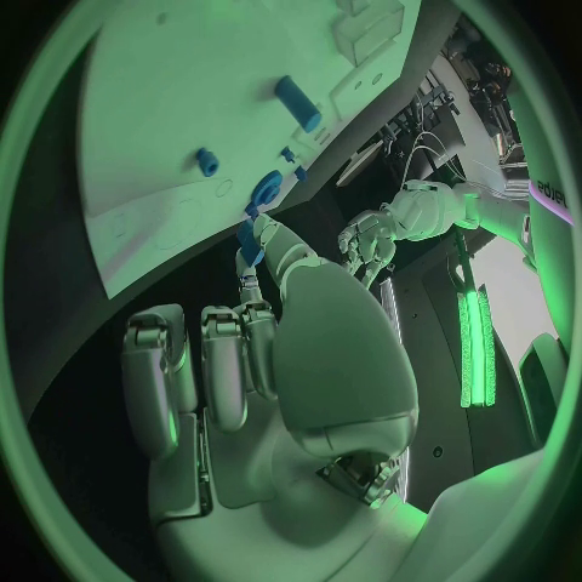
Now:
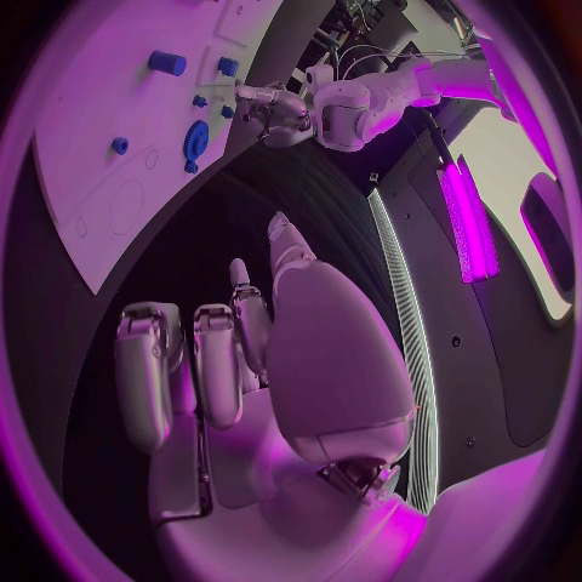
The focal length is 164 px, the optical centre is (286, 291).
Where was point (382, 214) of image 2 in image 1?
[391, 304]
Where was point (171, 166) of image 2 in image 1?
[236, 202]
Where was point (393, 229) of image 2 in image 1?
[398, 323]
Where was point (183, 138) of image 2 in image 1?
[258, 181]
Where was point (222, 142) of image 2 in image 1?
[282, 197]
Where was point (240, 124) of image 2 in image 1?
[301, 185]
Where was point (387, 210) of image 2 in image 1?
[396, 303]
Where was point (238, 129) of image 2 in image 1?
[297, 187]
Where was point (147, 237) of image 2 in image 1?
[184, 257]
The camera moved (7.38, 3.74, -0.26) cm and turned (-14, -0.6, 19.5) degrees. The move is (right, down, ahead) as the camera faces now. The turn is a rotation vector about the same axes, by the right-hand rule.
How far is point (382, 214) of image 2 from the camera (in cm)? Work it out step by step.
Match in image 1: (391, 304)
Lens distortion: too large to triangulate
Depth by eye ~ 225.8 cm
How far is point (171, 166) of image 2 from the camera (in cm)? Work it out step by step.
Match in image 1: (236, 202)
Lens distortion: too large to triangulate
Depth by eye ~ 19.3 cm
